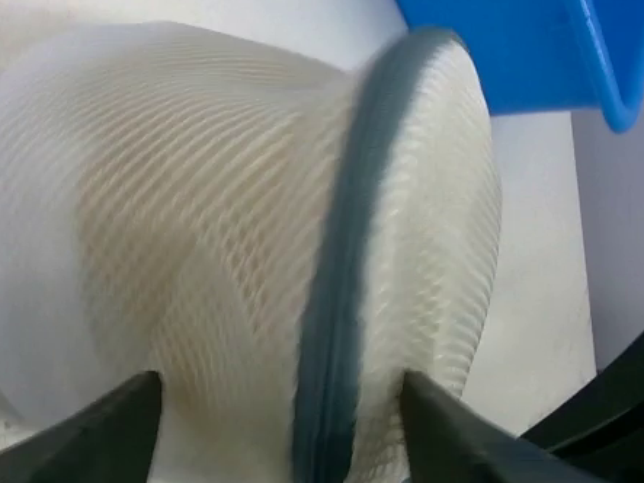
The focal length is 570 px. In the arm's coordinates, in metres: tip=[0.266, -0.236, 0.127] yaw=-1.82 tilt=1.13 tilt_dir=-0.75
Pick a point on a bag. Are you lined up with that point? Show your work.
Bag: at (244, 220)
Where the gripper would land if lowered vertically: (289, 377)
Offset right in the image ≈ -0.022 m
Offset up in the image ≈ 0.038 m
Image right, in the arm's axes = (cos(yaw), sin(yaw)) = (cos(-1.82), sin(-1.82)) = (-0.247, -0.969)
Image up, in the arm's axes = (-sin(yaw), cos(yaw)) = (0.969, -0.247)
Move = offset right × image right + offset up × image up = -0.022 × (-0.247, -0.969) + 0.038 × (0.969, -0.247) = (0.042, 0.012) m
Goal = tip + move = (0.266, -0.236) + (0.042, 0.012) = (0.308, -0.224) m
Length of the move = √(0.042² + 0.012²) = 0.044 m
Lined up (within 0.02 m)? 0.044 ≥ 0.02, so no
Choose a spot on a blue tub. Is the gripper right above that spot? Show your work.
Blue tub: at (554, 10)
Where the gripper would land if lowered vertically: (289, 377)
Offset right in the image ≈ 0.224 m
Offset up in the image ≈ 0.200 m
Image right, in the arm's axes = (cos(yaw), sin(yaw)) = (cos(-1.82), sin(-1.82)) = (-0.247, -0.969)
Image up, in the arm's axes = (-sin(yaw), cos(yaw)) = (0.969, -0.247)
Move = offset right × image right + offset up × image up = 0.224 × (-0.247, -0.969) + 0.200 × (0.969, -0.247) = (0.138, -0.266) m
Goal = tip + move = (0.266, -0.236) + (0.138, -0.266) = (0.404, -0.502) m
Length of the move = √(0.138² + (-0.266)²) = 0.300 m
Lined up (within 0.02 m)? 0.300 ≥ 0.02, so no
